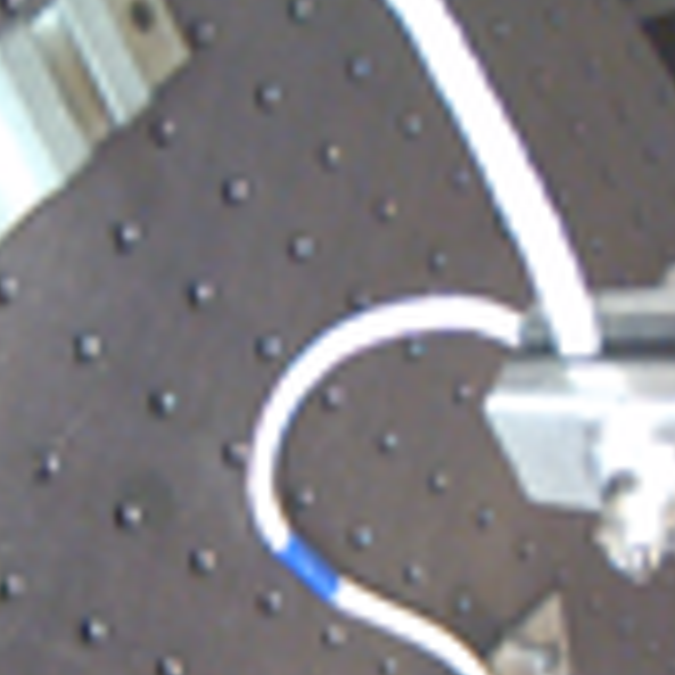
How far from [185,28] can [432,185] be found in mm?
95

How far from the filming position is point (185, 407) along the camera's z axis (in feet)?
0.76

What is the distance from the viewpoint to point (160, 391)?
229 millimetres

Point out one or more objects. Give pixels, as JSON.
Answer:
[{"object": "cord", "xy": [448, 53]}]

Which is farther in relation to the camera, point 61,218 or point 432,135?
point 432,135

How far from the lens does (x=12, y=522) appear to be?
20.3 cm

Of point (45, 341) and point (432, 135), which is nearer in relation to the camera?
point (45, 341)

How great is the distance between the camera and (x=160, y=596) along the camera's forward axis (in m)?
0.23

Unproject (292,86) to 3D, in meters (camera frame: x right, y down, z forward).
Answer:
(-0.014, -0.056, 0.255)

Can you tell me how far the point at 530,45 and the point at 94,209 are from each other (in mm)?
181

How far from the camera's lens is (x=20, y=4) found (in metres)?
0.21

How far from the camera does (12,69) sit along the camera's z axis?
0.584 ft

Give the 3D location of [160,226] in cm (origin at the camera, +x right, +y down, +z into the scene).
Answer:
(-4.8, -2.3, 22.9)

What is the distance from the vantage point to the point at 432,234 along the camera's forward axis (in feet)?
0.94

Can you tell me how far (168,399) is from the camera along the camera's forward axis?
0.23 meters

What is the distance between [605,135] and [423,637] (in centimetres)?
17.7

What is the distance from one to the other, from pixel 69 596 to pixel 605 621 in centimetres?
22.8

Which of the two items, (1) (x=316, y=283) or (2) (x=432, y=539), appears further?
(2) (x=432, y=539)
